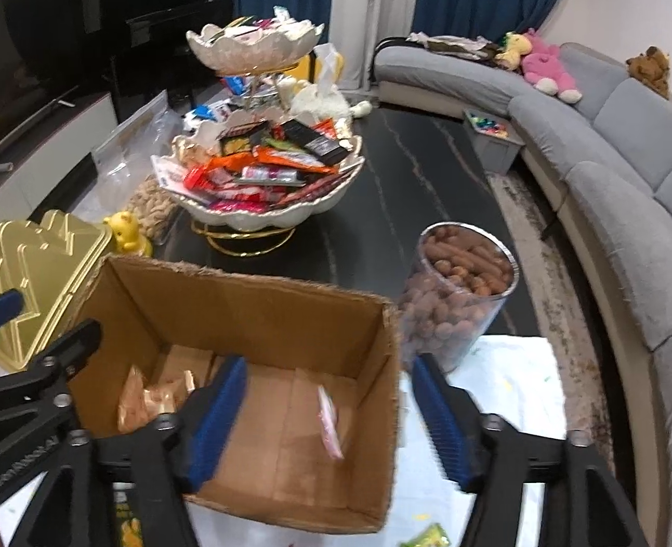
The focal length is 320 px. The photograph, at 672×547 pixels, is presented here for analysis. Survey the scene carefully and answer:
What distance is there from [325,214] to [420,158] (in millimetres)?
291

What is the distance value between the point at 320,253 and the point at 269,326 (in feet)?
0.67

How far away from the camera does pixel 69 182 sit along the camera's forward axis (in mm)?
992

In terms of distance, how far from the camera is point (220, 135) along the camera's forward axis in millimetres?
449

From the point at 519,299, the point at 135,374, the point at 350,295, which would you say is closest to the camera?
the point at 350,295

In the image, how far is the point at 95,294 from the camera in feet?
0.66

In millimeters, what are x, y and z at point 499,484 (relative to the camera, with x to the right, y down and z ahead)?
(39, 50, 57)

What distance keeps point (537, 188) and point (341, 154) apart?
1461 mm

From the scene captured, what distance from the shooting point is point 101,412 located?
20.4 cm

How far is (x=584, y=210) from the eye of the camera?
2.622 ft

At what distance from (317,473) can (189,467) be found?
23.0 cm

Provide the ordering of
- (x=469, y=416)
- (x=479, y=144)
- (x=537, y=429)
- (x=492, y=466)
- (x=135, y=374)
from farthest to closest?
1. (x=479, y=144)
2. (x=537, y=429)
3. (x=135, y=374)
4. (x=469, y=416)
5. (x=492, y=466)

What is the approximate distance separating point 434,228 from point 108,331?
308 mm

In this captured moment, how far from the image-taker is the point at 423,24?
67.80 inches

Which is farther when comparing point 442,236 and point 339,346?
point 442,236

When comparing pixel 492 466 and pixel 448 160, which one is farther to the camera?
pixel 448 160

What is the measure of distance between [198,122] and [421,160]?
18.60 inches

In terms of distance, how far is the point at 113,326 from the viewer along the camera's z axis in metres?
0.23

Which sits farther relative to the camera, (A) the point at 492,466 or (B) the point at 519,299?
(B) the point at 519,299

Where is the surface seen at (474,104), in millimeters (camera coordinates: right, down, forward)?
(744, -896, 1423)

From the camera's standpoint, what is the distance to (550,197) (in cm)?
107.4

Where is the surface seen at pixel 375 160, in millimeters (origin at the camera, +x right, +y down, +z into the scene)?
(81, -229, 620)

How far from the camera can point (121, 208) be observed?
1.369 ft
